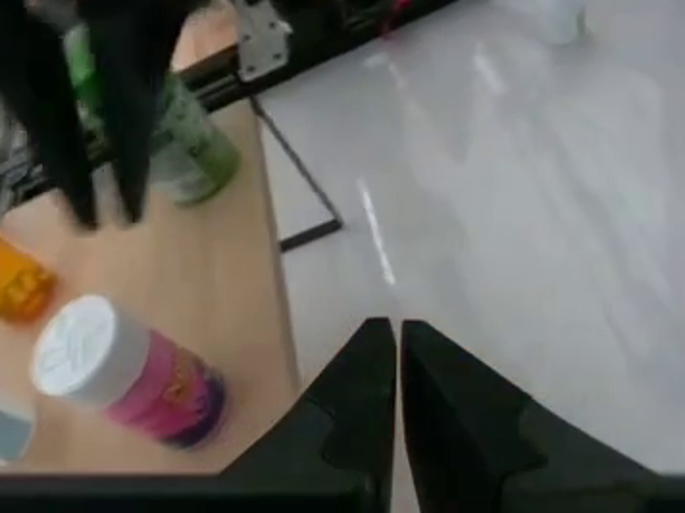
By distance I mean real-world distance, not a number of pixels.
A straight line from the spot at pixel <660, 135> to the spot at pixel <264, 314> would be thirty-one centimetres long.
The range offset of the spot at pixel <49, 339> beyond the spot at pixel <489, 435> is sixteen centimetres.
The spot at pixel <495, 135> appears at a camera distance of forty-eight centimetres.
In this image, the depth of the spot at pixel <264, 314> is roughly twenty-nine centimetres.
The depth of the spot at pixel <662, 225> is thirty-nine centimetres.
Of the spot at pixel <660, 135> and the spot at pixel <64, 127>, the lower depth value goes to the spot at pixel <64, 127>.
